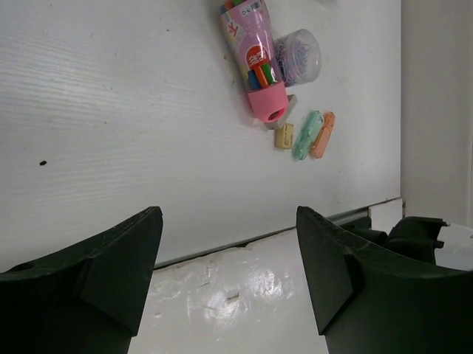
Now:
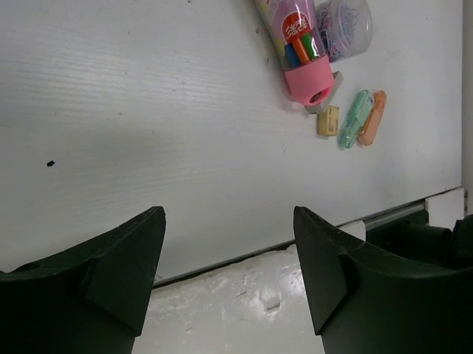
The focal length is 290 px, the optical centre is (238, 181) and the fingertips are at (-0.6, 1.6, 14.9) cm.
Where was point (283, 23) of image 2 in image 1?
[247, 53]
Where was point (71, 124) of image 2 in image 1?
[62, 130]
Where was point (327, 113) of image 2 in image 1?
[283, 129]
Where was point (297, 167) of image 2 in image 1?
[257, 175]
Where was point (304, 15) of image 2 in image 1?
[265, 48]
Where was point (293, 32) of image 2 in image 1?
[255, 61]
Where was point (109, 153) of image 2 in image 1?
[94, 156]
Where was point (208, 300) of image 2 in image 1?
[176, 289]
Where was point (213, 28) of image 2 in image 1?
[187, 53]
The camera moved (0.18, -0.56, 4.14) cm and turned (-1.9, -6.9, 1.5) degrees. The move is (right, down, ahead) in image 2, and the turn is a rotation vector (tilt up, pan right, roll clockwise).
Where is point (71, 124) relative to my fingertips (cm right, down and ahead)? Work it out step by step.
Match in image 1: (62, 130)
Lens distortion: small
Corrected for the turn = (62, 130) rotated by (1.9, 6.9, -1.5) degrees = (105, 127)
Disparity in x = 105 - 71 = 34 px
Pixels from centre = 105 - 238 = -133 px
Depth = (focal length × move right - pixels from centre × move ahead) / disparity = (290 × 0.18 - (-133) × 4.14) / 34 = (52.2 - (-550.62)) / 34 = 602.82 / 34 = 17.7 cm
Right of the camera = (x - centre x) × depth / focal length = (71 - 238) × 17.7 / 290 = -10.2 cm
Down from the camera = (y - centre y) × depth / focal length = (124 - 181) × 17.7 / 290 = -3.5 cm
From the fingertips = (right, down, depth) - fingertips = (-10.2, -3.5, 17.7) - (-0.6, 1.6, 14.9) = (-9.6, -5.1, 2.8) cm
Would the fingertips close on that exact spot? no
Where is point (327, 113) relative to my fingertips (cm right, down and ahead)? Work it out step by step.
Match in image 1: (283, 129)
Lens distortion: small
Corrected for the turn = (283, 129) rotated by (1.9, 6.9, -1.5) degrees = (318, 116)
Disparity in x = 318 - 327 = -9 px, too small to triangulate
Estimated depth ≈ 31.7 cm
Right of the camera = (x - centre x) × depth / focal length = (327 - 238) × 31.7 / 290 = 9.7 cm
Down from the camera = (y - centre y) × depth / focal length = (113 - 181) × 31.7 / 290 = -7.4 cm
From the fingertips = (right, down, depth) - fingertips = (9.7, -7.4, 31.7) - (-0.6, 1.6, 14.9) = (10.3, -9.0, 16.8) cm
Would the fingertips close on that exact spot? no
